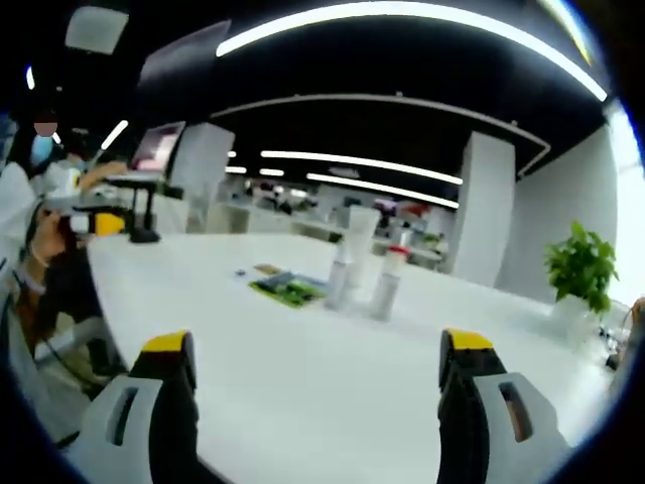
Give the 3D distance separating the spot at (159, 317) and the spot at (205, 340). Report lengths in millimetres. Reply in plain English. Taking depth into account, the spot at (159, 317) and the spot at (205, 340) are 74 mm apart.
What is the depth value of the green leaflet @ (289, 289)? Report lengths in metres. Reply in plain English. In this image, the depth of the green leaflet @ (289, 289) is roughly 0.403 m.
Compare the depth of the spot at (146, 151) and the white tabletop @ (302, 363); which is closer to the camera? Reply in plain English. Of the spot at (146, 151) and the white tabletop @ (302, 363), the camera is closer to the white tabletop @ (302, 363).
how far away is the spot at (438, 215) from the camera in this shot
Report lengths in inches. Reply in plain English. The spot at (438, 215) lies at roughly 167.4 in from the camera.
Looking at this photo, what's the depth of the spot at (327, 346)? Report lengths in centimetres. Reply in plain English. Measured from the camera, the spot at (327, 346) is 25.0 cm away.
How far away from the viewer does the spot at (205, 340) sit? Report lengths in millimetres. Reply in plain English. The spot at (205, 340) appears at a camera distance of 198 mm.
